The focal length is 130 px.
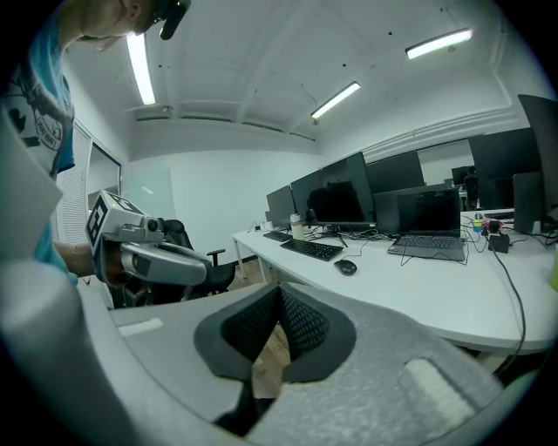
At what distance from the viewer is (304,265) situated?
0.564m

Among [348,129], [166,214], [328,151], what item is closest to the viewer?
[166,214]

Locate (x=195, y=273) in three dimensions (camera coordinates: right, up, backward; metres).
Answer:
(-0.079, -0.052, -0.108)

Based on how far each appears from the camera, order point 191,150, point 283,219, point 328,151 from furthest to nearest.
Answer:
point 328,151
point 191,150
point 283,219

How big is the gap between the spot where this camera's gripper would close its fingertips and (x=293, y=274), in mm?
457

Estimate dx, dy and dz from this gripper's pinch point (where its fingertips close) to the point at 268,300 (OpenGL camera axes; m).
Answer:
(0.000, -0.006, 0.021)

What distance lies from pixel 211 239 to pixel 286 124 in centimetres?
360.9

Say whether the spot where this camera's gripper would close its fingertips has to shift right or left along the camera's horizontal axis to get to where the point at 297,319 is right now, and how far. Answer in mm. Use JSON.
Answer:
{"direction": "right", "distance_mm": 19}

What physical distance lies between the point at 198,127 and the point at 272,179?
6.963 ft

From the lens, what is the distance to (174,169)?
6.895ft

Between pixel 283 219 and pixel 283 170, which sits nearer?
pixel 283 219

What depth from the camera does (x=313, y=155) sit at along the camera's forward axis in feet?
12.442

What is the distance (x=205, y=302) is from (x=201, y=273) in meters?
0.063

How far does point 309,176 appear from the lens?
83.9 centimetres

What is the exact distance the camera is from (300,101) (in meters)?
2.435

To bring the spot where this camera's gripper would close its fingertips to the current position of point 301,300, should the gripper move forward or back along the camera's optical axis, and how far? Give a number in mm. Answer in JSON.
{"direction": "back", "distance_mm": 35}

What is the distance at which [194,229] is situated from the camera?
2.226 metres

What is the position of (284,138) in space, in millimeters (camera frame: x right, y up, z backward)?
(164, 2310, -3400)

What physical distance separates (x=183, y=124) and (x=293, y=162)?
284.3cm

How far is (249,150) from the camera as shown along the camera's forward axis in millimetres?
2890

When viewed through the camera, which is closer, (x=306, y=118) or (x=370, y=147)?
(x=370, y=147)

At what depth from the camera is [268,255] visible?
0.789 m

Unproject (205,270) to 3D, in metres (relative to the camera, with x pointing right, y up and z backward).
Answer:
(-0.072, -0.051, -0.115)

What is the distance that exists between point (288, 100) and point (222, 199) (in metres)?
2.673

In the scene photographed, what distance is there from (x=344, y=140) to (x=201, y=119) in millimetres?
3557

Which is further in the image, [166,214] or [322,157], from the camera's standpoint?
[322,157]

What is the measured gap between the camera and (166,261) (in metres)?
0.098
